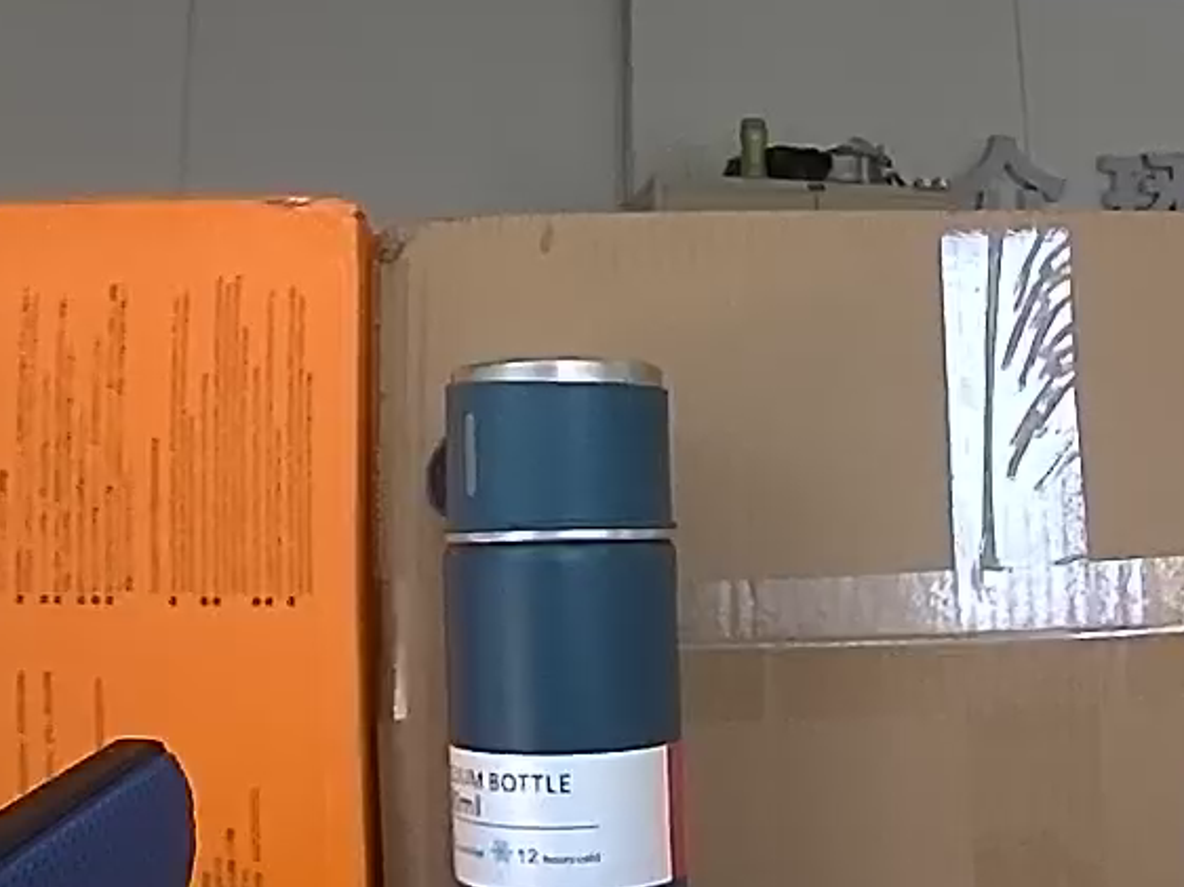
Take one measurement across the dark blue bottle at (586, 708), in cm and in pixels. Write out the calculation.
Physical size ≈ 6.2 cm
Opposite edges: (449, 713), (679, 706)
Size in the image = √((679 − 449)² + (713 − 706)²) = 230 px
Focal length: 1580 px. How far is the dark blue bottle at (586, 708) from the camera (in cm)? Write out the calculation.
Depth = focal length × physical size / size in the image = 1580 × 6.2 / 230 = 42.6 cm
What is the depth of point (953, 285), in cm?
50.8
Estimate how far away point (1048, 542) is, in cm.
49.5
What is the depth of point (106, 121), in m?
3.914
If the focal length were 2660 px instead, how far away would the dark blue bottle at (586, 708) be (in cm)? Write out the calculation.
Depth = focal length × physical size / size in the image = 2660 × 6.2 / 230 = 71.7 cm
